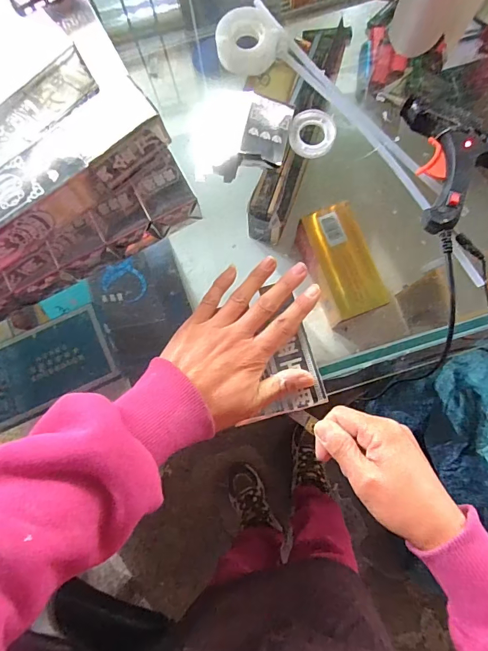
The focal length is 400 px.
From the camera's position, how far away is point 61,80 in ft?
1.135

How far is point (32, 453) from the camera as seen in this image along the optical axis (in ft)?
0.796

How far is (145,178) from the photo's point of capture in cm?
33.8

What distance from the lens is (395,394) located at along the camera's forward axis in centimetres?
107.0

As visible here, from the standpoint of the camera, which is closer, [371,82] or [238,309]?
[238,309]

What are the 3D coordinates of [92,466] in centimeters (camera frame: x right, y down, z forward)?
(-9.2, 8.5, 24.3)

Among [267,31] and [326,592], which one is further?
[326,592]

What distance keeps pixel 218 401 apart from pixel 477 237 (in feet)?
1.707

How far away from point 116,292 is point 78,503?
1.094 ft

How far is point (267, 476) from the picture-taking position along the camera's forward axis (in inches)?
42.60

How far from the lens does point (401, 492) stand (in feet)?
0.915

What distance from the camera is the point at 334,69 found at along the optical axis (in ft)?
1.834

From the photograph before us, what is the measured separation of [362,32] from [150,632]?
1057 millimetres

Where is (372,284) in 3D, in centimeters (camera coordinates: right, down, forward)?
(15.9, -5.0, 49.8)

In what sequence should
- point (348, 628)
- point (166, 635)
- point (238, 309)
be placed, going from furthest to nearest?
point (166, 635)
point (348, 628)
point (238, 309)

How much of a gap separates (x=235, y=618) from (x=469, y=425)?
0.619 meters

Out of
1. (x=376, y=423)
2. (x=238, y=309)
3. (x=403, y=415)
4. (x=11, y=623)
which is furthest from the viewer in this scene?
(x=403, y=415)

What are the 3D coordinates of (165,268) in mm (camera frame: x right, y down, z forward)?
(-114, -82, 580)

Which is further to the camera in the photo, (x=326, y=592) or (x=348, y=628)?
(x=326, y=592)

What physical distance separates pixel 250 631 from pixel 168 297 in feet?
1.440

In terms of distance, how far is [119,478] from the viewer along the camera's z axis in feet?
0.812

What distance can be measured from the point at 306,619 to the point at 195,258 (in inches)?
20.37

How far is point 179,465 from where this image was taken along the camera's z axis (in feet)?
3.657
